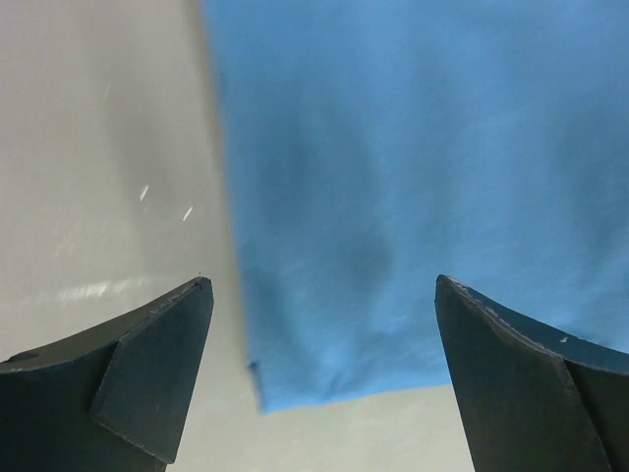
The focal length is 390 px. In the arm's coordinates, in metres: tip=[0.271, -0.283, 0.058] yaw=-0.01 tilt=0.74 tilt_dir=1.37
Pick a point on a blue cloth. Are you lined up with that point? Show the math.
Blue cloth: pixel (414, 140)
Spot straight below the gripper: (312, 269)
Error right in the picture: about 0.047 m
Error up in the picture: about 0.058 m
Picture right, in the arm's axes = (cos(yaw), sin(yaw)) = (cos(-0.01), sin(-0.01)) = (1.000, -0.010)
Picture up, in the arm's axes = (-sin(yaw), cos(yaw)) = (0.010, 1.000)
Move = error right * picture right + error up * picture up = 0.047 * (1.000, -0.010) + 0.058 * (0.010, 1.000) = (0.048, 0.058) m
Goal = tip + move = (0.271, -0.283) + (0.048, 0.058) = (0.319, -0.225) m
Length of the move = sqrt(0.048^2 + 0.058^2) = 0.075 m
Lined up (within 0.02 m)? 0.075 >= 0.02, so no
